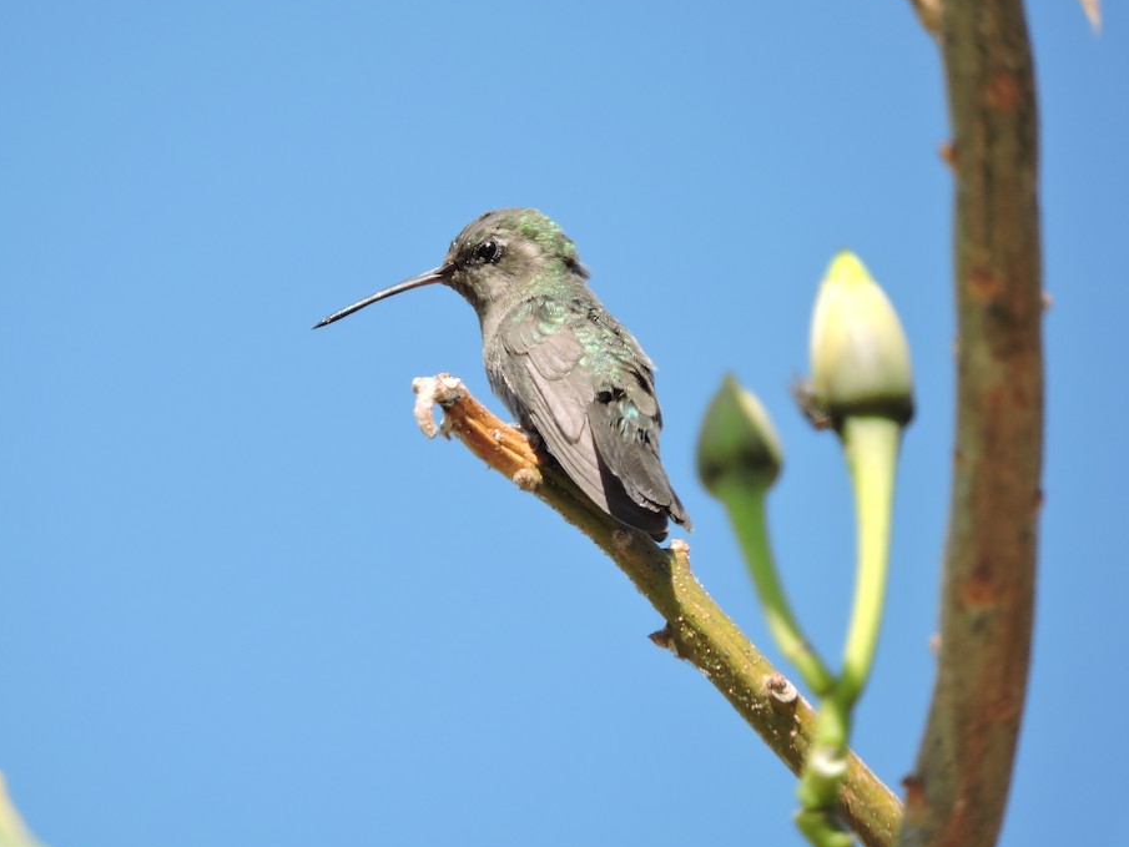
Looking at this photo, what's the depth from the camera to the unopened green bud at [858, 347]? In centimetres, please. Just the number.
43.2
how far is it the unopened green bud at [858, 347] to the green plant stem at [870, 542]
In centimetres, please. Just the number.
3.7
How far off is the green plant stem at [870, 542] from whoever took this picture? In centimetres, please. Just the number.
43.0
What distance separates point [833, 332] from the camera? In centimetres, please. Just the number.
43.3
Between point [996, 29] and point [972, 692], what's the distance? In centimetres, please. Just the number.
12.3
